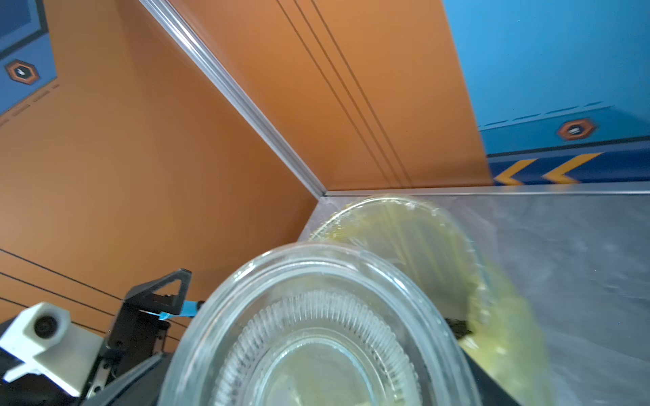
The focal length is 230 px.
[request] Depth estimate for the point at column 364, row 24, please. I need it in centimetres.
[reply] 43.1 cm
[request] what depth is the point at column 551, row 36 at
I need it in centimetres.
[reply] 32.5 cm
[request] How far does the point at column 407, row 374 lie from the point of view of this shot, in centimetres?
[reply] 7.1 cm
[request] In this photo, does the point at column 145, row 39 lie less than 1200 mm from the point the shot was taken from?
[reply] yes
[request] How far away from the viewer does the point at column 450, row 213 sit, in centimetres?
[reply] 56.6 cm
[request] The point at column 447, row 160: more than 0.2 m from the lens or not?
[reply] yes
